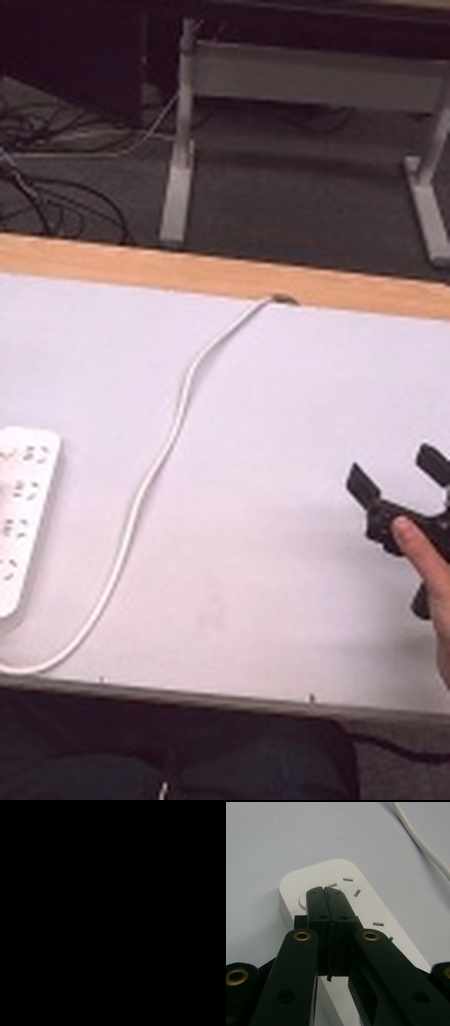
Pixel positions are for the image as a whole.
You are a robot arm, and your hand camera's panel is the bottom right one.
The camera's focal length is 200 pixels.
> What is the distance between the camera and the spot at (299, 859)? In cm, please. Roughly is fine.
21 cm
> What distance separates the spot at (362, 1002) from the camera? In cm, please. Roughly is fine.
7 cm
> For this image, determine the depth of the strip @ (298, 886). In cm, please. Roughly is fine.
15 cm
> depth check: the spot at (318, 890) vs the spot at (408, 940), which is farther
the spot at (408, 940)
